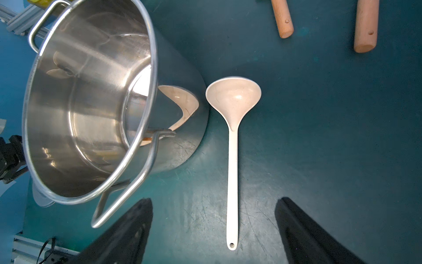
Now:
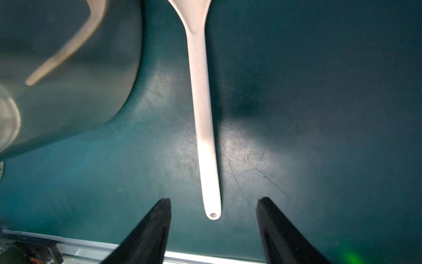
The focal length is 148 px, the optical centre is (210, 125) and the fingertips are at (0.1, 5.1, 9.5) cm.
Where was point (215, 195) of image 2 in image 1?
[235, 228]
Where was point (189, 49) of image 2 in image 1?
[229, 137]
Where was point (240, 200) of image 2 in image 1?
[251, 236]
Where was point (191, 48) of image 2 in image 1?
[230, 137]
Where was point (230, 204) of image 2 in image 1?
[244, 238]
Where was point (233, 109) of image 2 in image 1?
[249, 171]
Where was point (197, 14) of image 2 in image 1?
[235, 123]
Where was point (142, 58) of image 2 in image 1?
[203, 137]
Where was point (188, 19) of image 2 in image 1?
[230, 124]
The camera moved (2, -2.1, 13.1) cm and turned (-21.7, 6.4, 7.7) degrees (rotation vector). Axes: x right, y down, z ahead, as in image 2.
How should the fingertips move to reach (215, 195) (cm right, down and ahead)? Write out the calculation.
Match in image 1: (235, 228)
Lens distortion: small, but non-square pixels can throw off triangulation
Depth ≈ 16.7 cm
Right of the camera ≈ 0.6 cm
Down from the camera ≈ 7.4 cm
From the fingertips = (right, down, depth) - fingertips = (0.6, 7.4, 16.7) - (0.1, 5.1, 9.5) = (0.5, 2.3, 7.2) cm
Between the fingers? no
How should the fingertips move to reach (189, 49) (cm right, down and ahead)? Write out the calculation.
Match in image 1: (229, 137)
Lens distortion: small, but non-square pixels can throw off triangulation
Depth ≈ 13.9 cm
Right of the camera ≈ -2.0 cm
Down from the camera ≈ -6.6 cm
From the fingertips = (right, down, depth) - fingertips = (-2.0, -6.6, 13.9) - (0.1, 5.1, 9.5) = (-2.1, -11.7, 4.4) cm
Between the fingers? no
